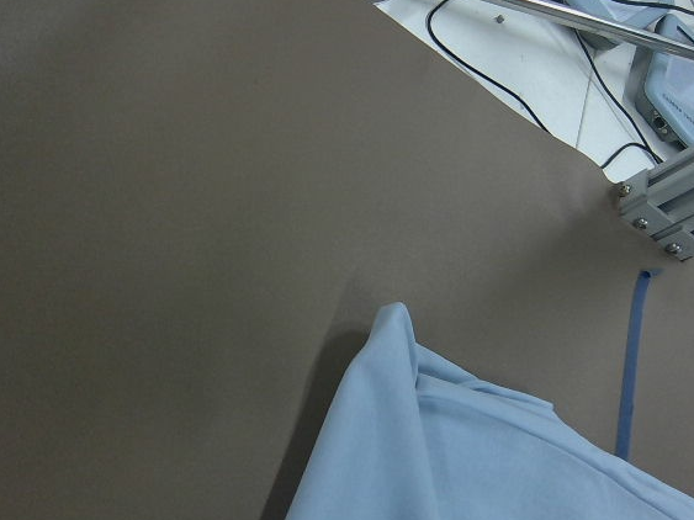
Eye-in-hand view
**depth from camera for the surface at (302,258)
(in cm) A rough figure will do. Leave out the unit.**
27

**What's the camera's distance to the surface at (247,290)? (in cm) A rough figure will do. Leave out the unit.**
25

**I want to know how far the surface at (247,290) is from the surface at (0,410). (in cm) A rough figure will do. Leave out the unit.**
10

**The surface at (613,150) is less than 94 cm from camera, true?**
Yep.

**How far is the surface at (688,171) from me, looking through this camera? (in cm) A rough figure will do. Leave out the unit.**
35

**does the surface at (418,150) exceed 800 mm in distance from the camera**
Nope.

